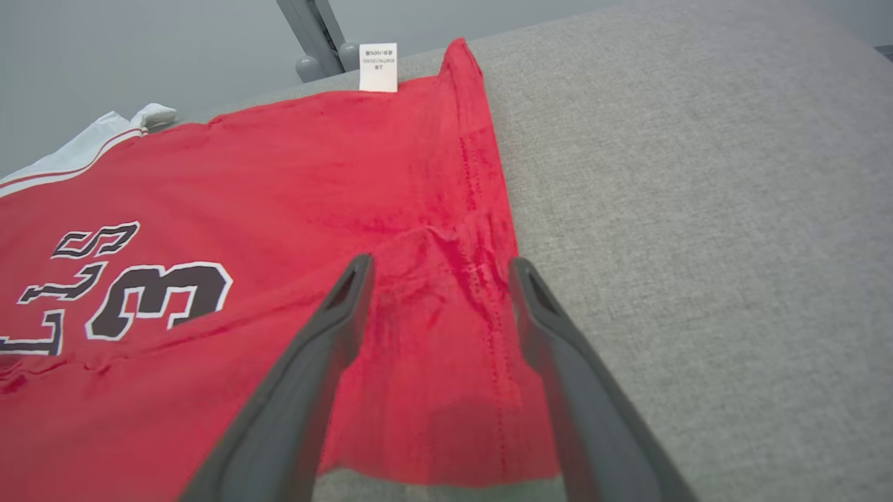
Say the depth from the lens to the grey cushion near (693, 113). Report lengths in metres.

0.175 m

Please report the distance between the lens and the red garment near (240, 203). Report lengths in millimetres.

195 mm

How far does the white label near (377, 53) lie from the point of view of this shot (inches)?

8.7 in

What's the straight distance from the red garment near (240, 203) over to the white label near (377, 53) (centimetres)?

12.8 cm

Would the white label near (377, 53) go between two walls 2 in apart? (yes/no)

yes

